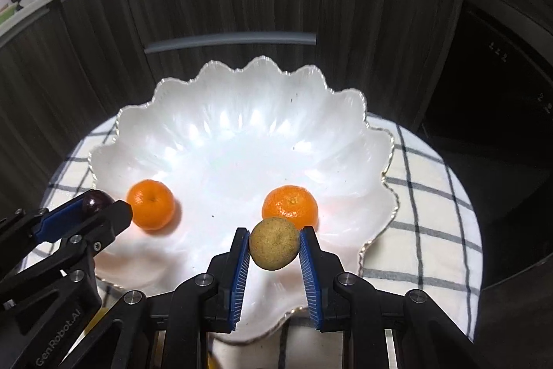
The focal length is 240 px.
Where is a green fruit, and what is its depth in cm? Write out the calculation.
Location: (275, 239)
Opposite edges: (274, 217), (274, 270)
Apparent size = 270 - 217 = 53 px
True size: about 2.6 cm
Depth = focal length * true size / apparent size = 240 * 2.6 / 53 = 11.8 cm
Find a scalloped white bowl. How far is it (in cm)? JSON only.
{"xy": [227, 136], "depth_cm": 28.1}
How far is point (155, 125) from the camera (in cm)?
25.6
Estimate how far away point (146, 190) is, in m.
0.191
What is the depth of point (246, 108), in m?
0.284
